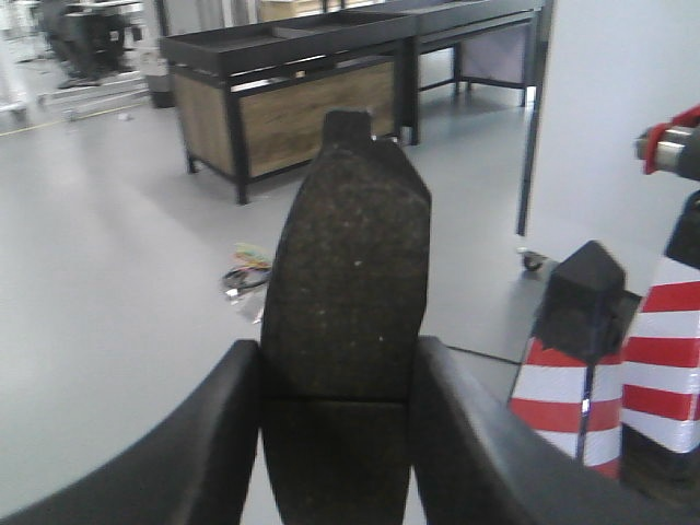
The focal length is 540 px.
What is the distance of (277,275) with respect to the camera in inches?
4.77

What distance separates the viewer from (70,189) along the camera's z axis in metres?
3.092

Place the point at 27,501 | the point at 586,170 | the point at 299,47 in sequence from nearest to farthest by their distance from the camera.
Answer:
the point at 27,501, the point at 586,170, the point at 299,47

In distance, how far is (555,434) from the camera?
3.092ft

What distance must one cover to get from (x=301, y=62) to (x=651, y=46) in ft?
5.334

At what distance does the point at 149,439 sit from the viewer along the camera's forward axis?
0.282 feet

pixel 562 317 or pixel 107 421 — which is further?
pixel 107 421

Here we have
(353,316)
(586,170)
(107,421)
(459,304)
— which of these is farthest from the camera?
(459,304)

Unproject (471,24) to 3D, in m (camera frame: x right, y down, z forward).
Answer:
(0.824, -1.329, 3.359)

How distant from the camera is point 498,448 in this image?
0.255ft

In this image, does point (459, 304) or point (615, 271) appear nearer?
point (615, 271)

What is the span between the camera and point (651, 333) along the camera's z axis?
3.818 feet

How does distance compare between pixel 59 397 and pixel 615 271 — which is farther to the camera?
pixel 59 397

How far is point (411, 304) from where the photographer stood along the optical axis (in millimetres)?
120

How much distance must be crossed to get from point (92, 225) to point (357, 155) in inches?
109.54

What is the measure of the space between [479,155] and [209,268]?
1725mm

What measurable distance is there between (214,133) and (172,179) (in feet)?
1.834

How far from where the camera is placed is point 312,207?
11.9 cm

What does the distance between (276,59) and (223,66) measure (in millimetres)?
267

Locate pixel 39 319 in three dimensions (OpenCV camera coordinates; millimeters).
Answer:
(-1070, 289, 1949)

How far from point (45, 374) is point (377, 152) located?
73.33 inches

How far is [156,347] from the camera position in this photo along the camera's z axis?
1.764m

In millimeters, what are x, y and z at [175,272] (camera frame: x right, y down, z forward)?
(-655, 135, 2172)
